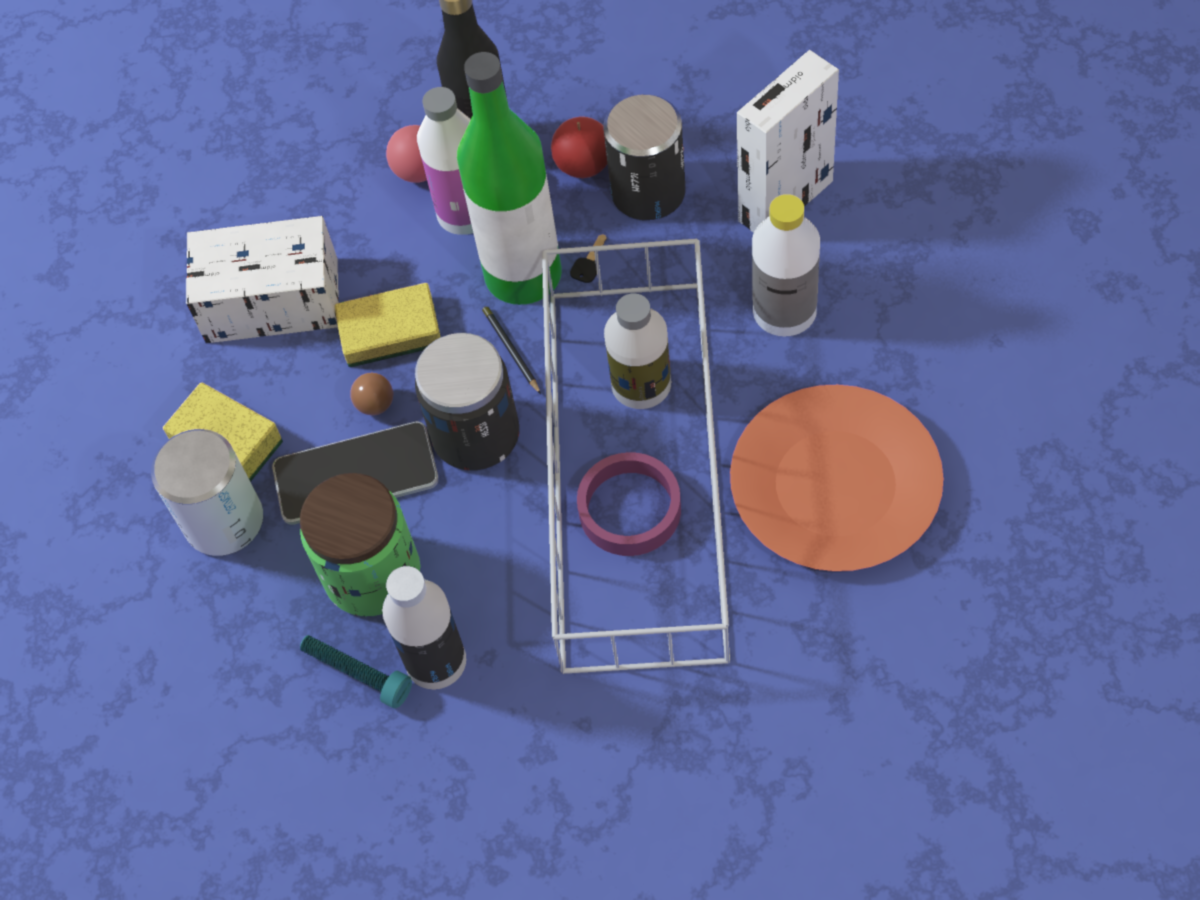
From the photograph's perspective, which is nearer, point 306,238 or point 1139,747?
point 1139,747

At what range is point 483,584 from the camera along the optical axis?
5.366 feet

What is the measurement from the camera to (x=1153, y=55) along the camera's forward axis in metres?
1.867

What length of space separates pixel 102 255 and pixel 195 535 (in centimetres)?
37.1

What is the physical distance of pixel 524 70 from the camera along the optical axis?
6.302ft

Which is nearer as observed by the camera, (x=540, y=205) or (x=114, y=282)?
(x=540, y=205)

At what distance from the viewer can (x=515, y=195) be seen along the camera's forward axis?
163.1cm

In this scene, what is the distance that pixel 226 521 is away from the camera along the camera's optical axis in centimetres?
161.8

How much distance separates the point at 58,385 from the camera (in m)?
1.773

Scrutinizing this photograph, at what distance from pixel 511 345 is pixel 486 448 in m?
0.135

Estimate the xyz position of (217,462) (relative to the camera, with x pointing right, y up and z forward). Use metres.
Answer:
(-0.330, -0.011, 1.590)

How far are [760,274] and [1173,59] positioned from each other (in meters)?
0.531

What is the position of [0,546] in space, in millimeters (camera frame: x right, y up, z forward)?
(-550, -89, 1692)

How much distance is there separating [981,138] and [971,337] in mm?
235

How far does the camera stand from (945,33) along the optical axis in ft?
6.239

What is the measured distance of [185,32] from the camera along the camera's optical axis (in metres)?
1.983
